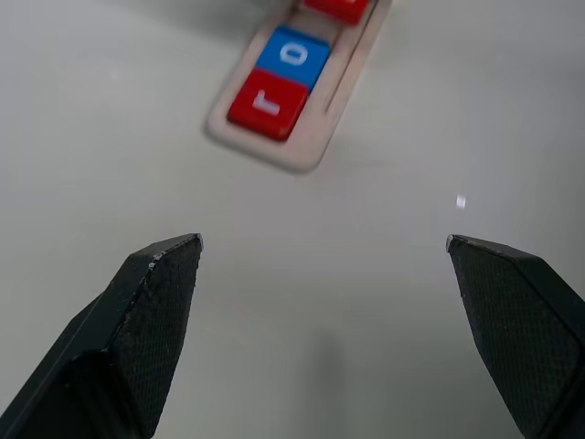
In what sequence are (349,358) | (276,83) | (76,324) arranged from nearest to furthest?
(76,324) → (349,358) → (276,83)

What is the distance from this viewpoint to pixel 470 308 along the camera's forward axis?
90mm

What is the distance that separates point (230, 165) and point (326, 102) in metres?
0.06

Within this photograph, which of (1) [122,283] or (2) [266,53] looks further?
(2) [266,53]

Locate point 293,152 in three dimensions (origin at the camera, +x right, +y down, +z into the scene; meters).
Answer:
(0.001, -0.032, 0.170)

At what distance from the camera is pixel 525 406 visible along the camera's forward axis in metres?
0.07

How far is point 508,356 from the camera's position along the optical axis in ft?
0.24

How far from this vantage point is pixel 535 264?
7.4 centimetres

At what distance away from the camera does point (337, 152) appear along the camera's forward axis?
17.6cm

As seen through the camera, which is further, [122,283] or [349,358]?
[349,358]

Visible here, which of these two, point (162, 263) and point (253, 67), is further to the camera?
point (253, 67)

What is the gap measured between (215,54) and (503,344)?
18.3 cm

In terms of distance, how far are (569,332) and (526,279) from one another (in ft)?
0.04

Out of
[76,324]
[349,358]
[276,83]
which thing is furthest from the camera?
[276,83]

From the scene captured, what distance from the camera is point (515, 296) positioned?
2.86 inches

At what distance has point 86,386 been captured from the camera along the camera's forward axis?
0.185ft

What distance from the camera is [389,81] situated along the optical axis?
0.631 ft

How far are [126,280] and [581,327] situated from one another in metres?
0.08

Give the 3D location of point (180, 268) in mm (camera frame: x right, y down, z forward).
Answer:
(-27, 11, 86)

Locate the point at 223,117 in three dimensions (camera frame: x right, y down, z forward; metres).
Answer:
(-0.033, -0.049, 0.173)

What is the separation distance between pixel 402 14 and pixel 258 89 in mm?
107

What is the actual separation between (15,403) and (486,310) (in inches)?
3.56

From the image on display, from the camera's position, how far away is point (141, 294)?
0.07 meters
